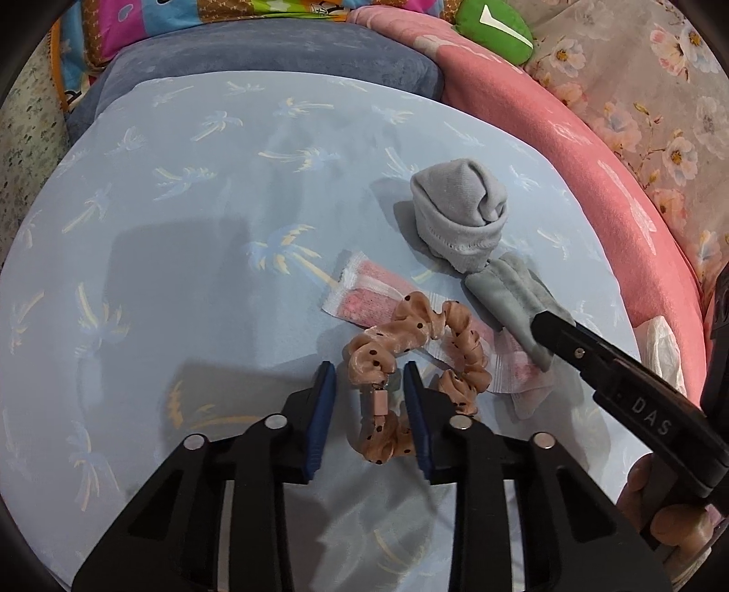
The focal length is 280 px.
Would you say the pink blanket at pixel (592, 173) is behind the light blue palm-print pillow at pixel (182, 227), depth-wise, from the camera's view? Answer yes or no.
yes
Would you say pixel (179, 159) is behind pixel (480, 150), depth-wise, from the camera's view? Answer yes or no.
no
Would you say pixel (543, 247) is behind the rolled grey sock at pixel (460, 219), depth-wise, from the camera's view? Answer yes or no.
yes
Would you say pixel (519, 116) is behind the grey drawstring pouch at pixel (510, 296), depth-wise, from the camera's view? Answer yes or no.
yes
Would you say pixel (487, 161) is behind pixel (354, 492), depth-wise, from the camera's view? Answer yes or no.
yes
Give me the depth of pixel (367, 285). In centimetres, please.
14.2 cm or so.
